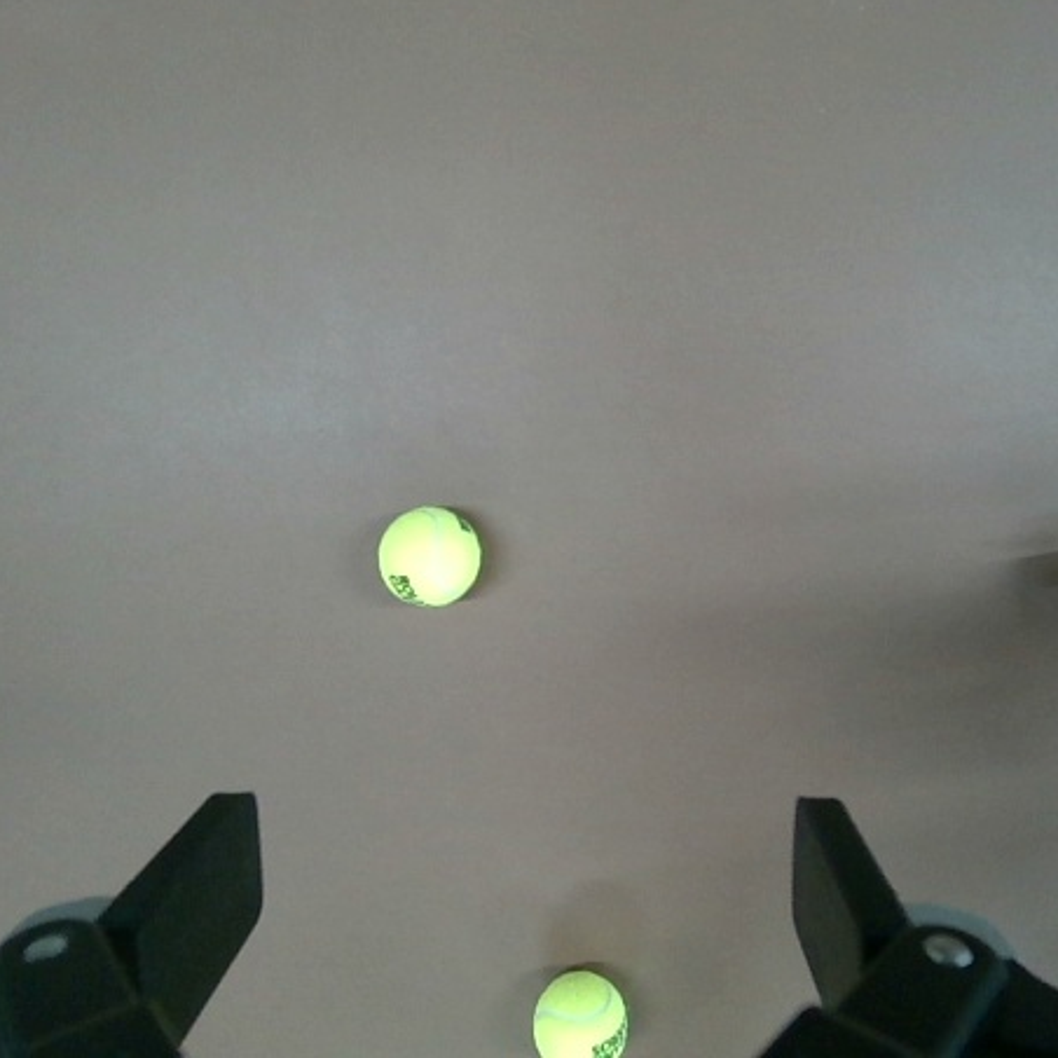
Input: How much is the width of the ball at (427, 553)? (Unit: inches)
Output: Maybe 2.6 in.
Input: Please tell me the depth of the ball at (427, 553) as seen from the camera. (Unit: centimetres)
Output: Approximately 59.5 cm.
